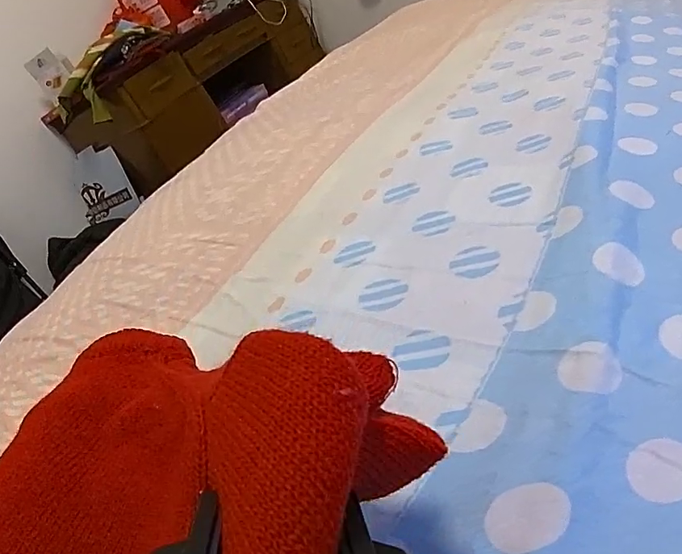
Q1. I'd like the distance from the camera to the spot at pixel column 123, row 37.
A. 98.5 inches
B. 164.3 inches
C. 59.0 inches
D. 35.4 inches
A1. C. 59.0 inches

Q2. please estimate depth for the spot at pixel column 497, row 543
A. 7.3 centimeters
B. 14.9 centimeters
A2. B. 14.9 centimeters

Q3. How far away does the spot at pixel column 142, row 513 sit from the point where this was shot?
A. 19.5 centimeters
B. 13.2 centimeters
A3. B. 13.2 centimeters

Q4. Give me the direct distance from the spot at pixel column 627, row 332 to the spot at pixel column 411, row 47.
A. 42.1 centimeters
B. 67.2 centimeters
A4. B. 67.2 centimeters

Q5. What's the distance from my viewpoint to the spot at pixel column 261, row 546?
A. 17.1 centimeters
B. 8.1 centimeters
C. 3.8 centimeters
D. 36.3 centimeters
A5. B. 8.1 centimeters

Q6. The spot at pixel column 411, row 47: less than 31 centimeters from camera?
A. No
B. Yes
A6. A. No

